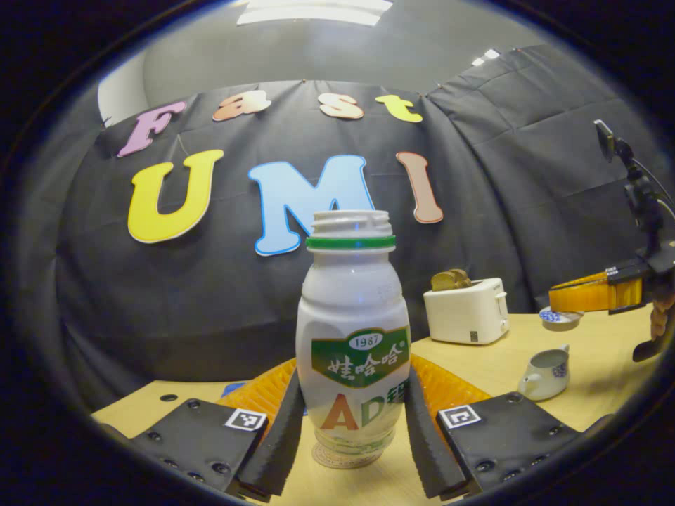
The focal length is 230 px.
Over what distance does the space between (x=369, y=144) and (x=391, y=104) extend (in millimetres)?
432

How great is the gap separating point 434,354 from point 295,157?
77.4 centimetres

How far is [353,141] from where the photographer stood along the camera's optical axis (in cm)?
72.3

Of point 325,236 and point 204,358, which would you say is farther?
point 204,358

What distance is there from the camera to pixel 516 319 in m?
0.488

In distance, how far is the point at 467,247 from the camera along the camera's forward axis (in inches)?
29.29

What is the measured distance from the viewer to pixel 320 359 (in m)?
0.086

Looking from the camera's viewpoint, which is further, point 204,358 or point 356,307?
point 204,358

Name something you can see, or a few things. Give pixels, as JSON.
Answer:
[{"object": "white water bottle", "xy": [351, 331]}, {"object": "white teapot", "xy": [547, 373]}, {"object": "light wood-grain table", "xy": [601, 393]}, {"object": "teapot lid", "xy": [560, 318]}]

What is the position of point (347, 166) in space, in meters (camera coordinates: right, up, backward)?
(0.030, 0.321, -0.679)

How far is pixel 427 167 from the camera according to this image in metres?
0.797

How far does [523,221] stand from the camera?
2.029ft

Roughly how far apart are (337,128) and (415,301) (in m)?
0.744

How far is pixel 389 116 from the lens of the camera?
0.813 m

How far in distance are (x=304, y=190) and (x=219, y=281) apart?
14.86 inches

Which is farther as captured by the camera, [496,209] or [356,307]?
[496,209]

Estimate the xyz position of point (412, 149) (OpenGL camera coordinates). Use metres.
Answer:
(0.297, 0.480, -0.783)

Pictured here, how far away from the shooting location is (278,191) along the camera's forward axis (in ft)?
2.032
